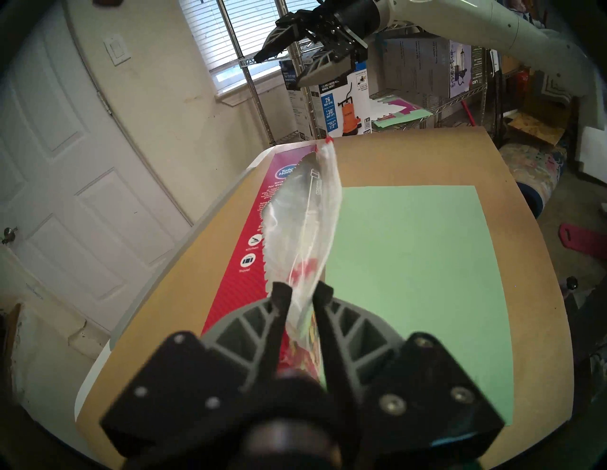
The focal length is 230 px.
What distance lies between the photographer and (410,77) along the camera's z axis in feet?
3.729

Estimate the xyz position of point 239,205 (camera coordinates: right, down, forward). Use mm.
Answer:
(-111, -51, 402)

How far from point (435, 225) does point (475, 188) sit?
0.096m

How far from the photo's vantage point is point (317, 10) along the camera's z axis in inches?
10.70

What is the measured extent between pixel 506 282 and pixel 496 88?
5.726ft

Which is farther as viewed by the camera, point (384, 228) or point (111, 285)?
point (111, 285)

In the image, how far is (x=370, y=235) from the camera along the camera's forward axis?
272mm

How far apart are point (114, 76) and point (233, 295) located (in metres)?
1.049

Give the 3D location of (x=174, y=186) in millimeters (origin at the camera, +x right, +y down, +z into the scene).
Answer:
(-592, -220, 1024)

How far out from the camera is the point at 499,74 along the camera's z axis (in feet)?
3.550

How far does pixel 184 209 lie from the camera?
3.622 feet

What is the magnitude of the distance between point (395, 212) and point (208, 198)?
103.7 centimetres

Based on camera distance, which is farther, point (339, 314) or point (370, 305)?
point (370, 305)

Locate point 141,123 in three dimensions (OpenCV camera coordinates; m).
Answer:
(-0.644, -0.443, 0.826)

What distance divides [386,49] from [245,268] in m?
1.530

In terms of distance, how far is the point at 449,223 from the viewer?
25.4cm

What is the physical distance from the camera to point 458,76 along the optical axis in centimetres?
96.8

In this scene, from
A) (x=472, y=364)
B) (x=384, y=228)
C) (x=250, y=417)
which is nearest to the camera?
(x=250, y=417)

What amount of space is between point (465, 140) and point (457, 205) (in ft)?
0.642

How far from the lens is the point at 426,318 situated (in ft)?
0.615

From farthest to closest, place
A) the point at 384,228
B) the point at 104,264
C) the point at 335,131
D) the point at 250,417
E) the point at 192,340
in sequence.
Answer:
1. the point at 104,264
2. the point at 335,131
3. the point at 384,228
4. the point at 192,340
5. the point at 250,417

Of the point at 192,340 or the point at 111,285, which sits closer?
the point at 192,340

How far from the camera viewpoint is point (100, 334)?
3.726ft
